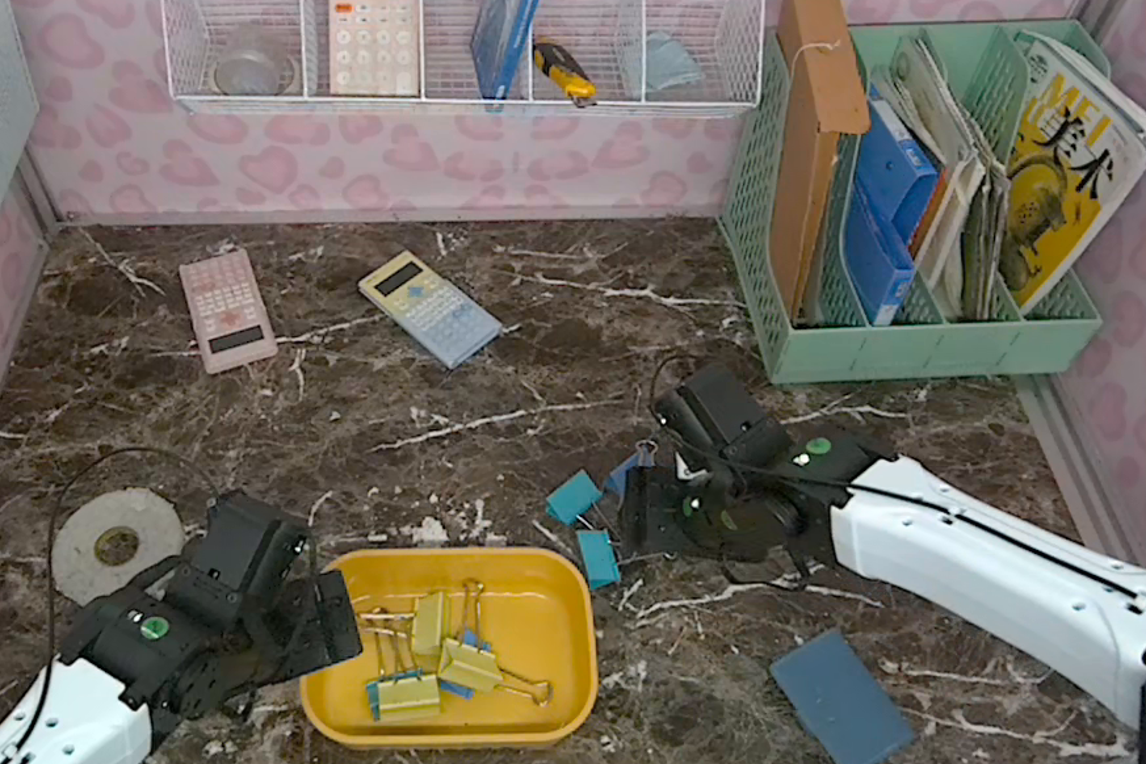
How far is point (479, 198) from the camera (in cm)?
126.2
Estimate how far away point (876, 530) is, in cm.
56.2
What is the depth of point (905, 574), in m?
0.56
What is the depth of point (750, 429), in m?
0.67
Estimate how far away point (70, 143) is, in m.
1.19
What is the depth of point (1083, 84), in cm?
98.6
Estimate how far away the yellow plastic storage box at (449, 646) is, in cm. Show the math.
Physical span ~ 17.3 cm
Endpoints: (449, 546), (449, 747)
Apparent span = 747 - 546 = 201 px
Focal length ~ 980 px
Distance from the camera = focal length * physical span / apparent span = 980 * 17.3 / 201 = 84.3 cm
